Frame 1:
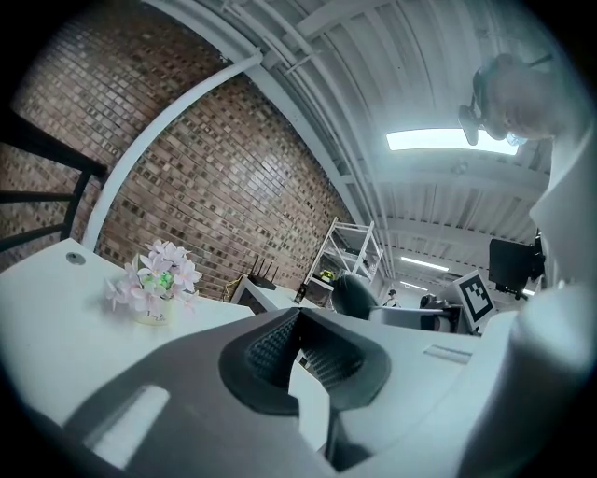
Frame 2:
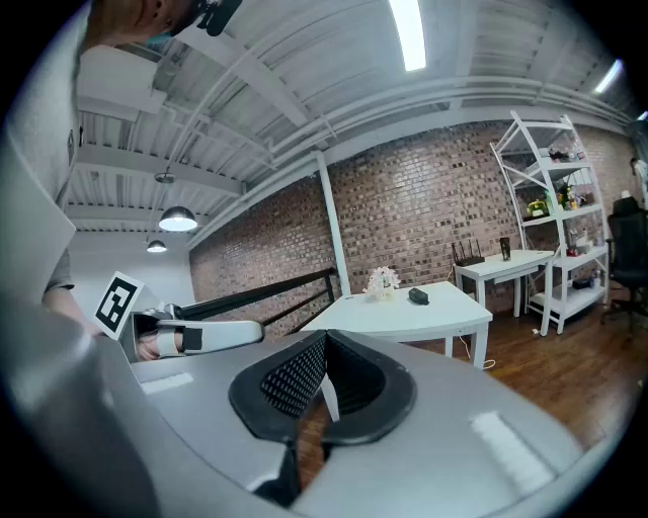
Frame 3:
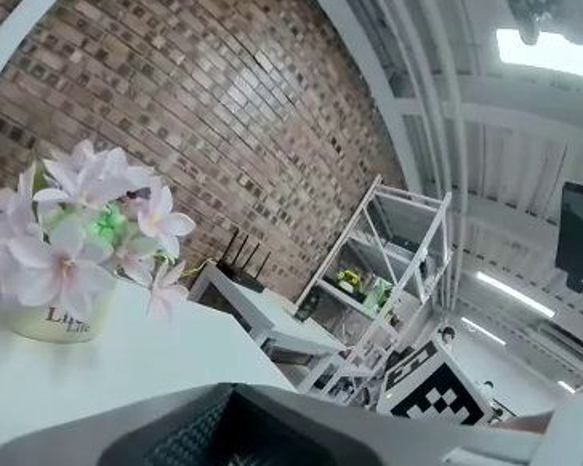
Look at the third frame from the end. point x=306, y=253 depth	1.8 meters
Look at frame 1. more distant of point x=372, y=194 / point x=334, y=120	Point x=372, y=194
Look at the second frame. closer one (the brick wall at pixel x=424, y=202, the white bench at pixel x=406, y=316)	The white bench
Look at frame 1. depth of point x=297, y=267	1.7 meters
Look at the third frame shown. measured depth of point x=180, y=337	0.3 meters
